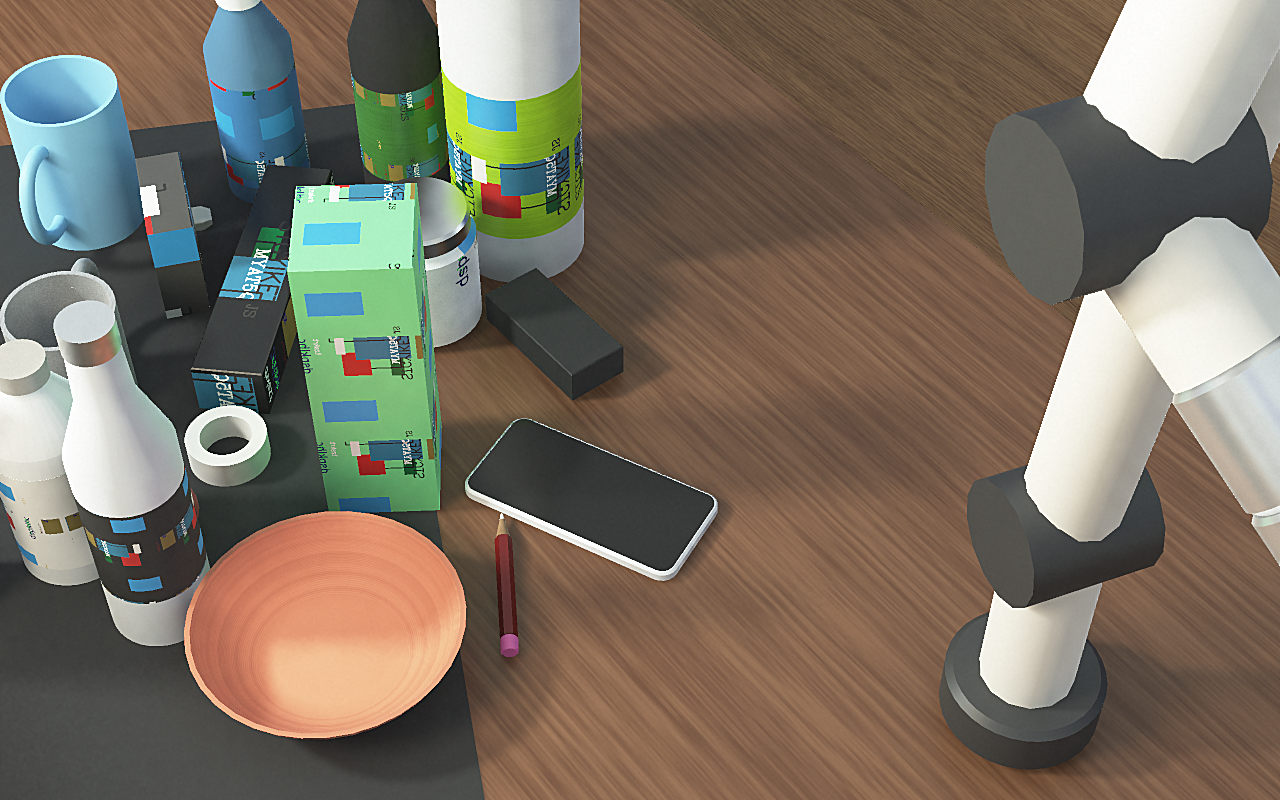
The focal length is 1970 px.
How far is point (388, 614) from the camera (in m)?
1.135
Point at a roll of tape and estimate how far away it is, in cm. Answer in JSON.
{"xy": [235, 462], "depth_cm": 119.4}
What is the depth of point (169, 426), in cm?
104.4
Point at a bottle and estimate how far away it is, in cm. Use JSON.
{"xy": [39, 467], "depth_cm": 107.8}
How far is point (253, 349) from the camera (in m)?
1.234
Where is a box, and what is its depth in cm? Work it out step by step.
Location: (367, 345)
Edge pixels: (302, 354), (432, 341)
Apparent size = sqrt((432 - 302)^2 + (354 - 341)^2) = 131 px
True size ≈ 7.3 cm
Distance = focal length * true size / apparent size = 1970 * 7.3 / 131 = 109.8 cm
